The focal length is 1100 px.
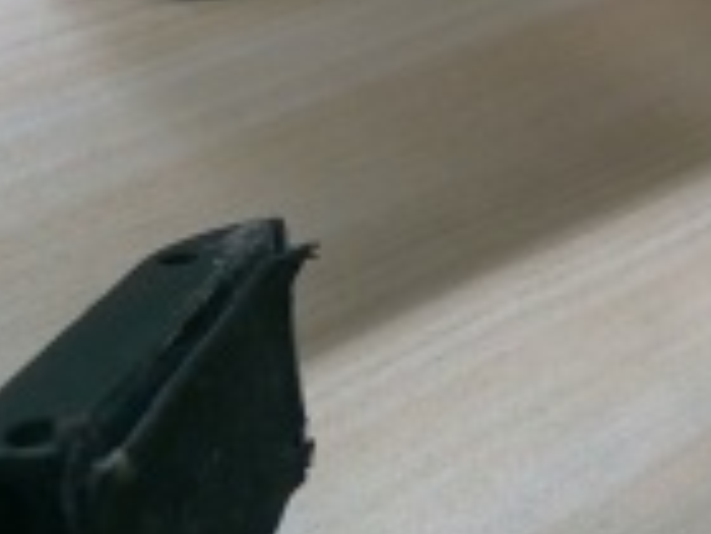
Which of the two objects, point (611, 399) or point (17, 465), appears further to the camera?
point (611, 399)

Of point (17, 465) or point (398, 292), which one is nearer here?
point (17, 465)

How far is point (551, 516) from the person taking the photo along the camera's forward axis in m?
0.140

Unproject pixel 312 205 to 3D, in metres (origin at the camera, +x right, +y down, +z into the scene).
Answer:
(-0.006, -0.009, 0.171)

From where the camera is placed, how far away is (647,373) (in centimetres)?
15.0

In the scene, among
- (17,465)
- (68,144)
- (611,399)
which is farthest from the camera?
(68,144)

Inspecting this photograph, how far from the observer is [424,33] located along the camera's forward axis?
193mm

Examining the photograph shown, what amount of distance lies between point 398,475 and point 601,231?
49mm

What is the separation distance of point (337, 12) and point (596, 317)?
0.250 ft

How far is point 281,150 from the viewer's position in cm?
17.8

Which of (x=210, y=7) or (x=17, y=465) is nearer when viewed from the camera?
(x=17, y=465)

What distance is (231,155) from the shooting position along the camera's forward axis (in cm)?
17.8

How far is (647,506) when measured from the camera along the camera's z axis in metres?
0.139

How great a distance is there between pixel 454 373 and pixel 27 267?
2.41 inches

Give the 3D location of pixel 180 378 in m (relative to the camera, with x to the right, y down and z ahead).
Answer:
(-0.011, 0.007, 0.080)

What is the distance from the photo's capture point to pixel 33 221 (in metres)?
0.172

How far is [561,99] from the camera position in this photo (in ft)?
0.597

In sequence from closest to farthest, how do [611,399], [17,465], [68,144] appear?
[17,465]
[611,399]
[68,144]

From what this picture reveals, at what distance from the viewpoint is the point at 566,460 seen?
0.144 meters

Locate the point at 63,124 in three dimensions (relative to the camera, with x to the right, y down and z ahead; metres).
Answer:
(-0.043, -0.022, 0.184)

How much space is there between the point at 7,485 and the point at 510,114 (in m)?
0.125
